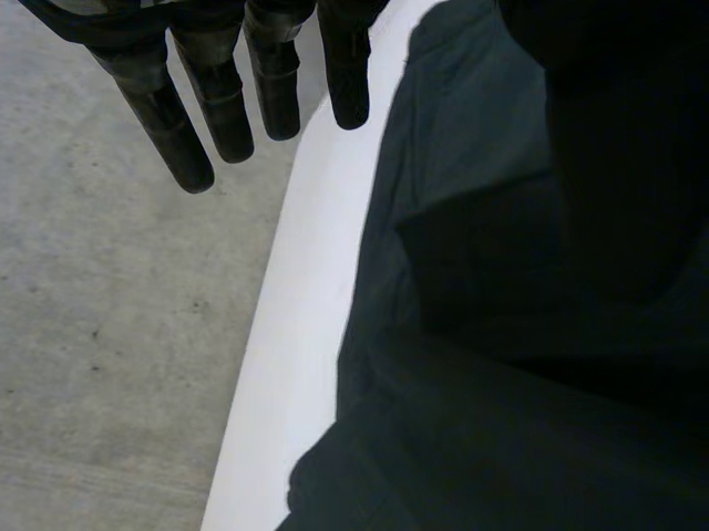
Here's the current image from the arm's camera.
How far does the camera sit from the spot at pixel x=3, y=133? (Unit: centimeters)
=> Maybe 52.8 cm.
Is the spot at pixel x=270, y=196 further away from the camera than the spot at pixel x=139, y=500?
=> yep
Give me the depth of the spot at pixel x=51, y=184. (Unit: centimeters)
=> Somewhere near 53.0 cm.
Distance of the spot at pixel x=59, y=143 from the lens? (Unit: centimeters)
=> Somewhere near 56.2 cm.
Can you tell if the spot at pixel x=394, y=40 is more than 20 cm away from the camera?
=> yep
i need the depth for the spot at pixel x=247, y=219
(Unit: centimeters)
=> The camera is 67.5 cm from the spot at pixel x=247, y=219.
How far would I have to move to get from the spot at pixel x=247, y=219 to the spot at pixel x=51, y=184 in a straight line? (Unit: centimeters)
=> approx 25.4 cm
